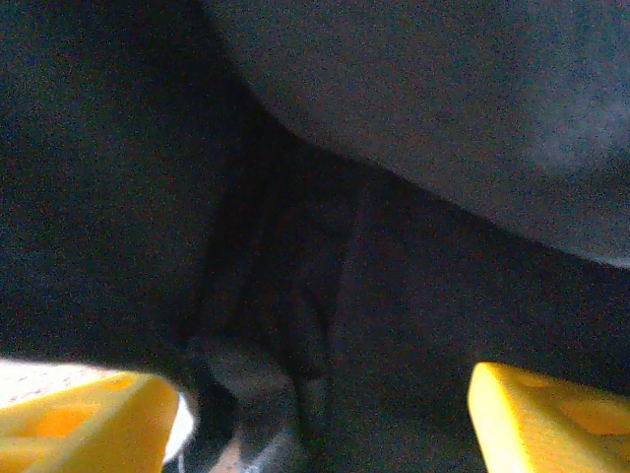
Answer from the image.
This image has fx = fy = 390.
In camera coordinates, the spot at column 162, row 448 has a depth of 8.8 cm.
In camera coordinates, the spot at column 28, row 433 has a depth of 6.7 cm.
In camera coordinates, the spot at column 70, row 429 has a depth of 7.3 cm.
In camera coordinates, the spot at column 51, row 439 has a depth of 6.1 cm.
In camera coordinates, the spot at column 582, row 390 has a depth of 7.4 cm.
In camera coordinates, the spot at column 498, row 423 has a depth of 8.0 cm.
